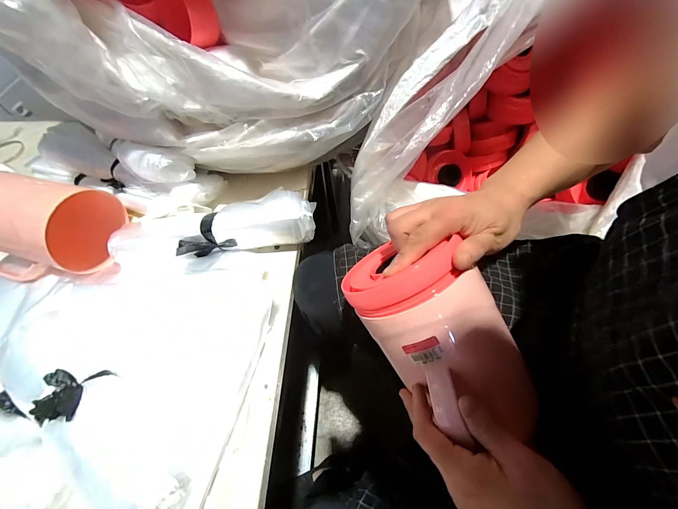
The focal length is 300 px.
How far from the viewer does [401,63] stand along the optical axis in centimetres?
52.9

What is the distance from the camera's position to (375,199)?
536mm

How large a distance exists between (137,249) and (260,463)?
0.35 meters

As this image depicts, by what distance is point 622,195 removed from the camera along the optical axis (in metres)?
0.51

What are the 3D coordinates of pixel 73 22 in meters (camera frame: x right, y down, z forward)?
(-0.313, -0.273, 0.353)

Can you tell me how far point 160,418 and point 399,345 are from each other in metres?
0.30

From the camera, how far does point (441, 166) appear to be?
0.80 metres

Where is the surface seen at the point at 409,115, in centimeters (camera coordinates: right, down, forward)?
(12.3, -24.4, 52.5)

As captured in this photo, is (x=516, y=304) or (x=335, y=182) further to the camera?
(x=335, y=182)

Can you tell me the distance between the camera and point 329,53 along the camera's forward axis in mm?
473

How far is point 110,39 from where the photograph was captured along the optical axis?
40.6 centimetres

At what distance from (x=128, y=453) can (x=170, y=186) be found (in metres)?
0.38

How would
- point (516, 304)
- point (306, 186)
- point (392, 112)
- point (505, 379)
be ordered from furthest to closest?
point (306, 186) → point (392, 112) → point (516, 304) → point (505, 379)

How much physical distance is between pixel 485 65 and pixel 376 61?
17.5 centimetres

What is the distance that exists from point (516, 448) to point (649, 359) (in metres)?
0.11

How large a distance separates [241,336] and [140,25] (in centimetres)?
45.1

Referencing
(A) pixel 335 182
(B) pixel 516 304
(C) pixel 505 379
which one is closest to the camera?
(C) pixel 505 379

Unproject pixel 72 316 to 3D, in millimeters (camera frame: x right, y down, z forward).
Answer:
(-375, 87, 421)

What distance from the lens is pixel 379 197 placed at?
1.752 feet

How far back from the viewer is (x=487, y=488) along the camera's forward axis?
223mm

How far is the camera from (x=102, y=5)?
0.41m

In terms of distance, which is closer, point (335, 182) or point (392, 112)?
point (392, 112)
